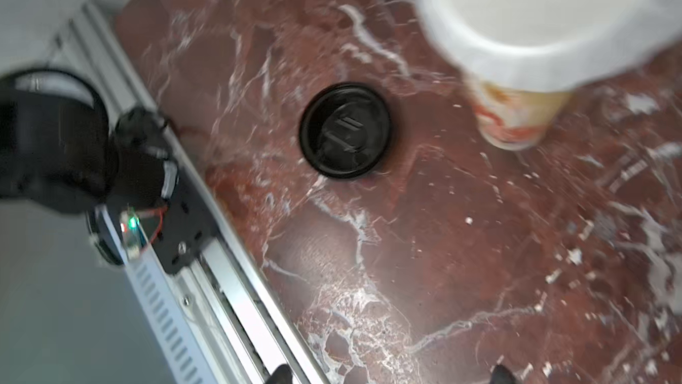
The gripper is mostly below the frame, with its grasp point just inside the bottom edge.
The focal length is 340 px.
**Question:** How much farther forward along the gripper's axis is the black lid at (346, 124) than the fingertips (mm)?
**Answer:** 259 mm

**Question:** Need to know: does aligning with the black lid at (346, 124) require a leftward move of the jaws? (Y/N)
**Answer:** Y

